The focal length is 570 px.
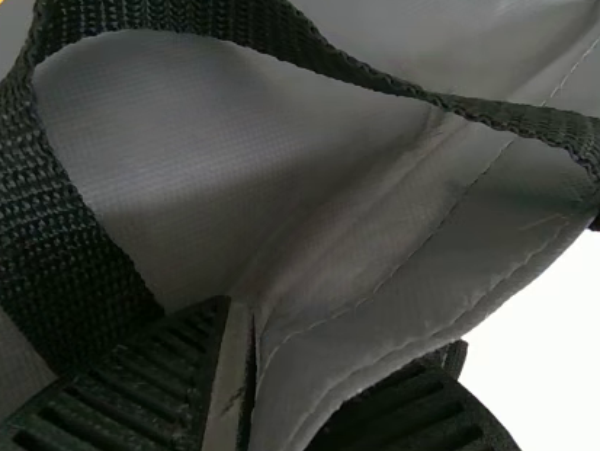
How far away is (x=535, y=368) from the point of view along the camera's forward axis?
395mm

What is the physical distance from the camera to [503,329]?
1.282ft

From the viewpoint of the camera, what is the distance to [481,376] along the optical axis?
37.3 centimetres

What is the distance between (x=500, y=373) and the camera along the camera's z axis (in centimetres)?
38.0

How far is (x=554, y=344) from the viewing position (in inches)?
16.12
